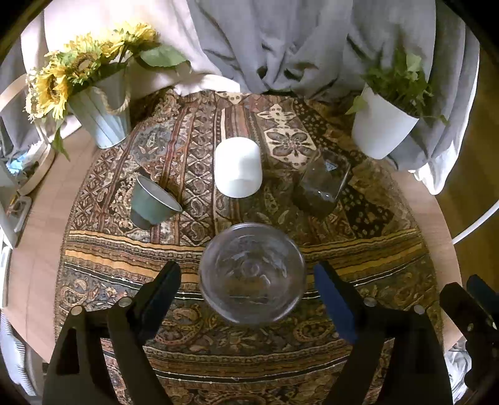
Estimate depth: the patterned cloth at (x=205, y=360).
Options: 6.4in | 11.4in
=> 6.4in
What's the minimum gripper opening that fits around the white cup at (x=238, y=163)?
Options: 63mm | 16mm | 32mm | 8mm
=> 63mm
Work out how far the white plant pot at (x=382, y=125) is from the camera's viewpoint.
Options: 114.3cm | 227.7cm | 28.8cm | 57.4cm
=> 28.8cm
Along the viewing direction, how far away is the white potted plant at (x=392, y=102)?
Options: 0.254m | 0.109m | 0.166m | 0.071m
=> 0.254m
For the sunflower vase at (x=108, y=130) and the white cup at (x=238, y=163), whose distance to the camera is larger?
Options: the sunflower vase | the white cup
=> the sunflower vase
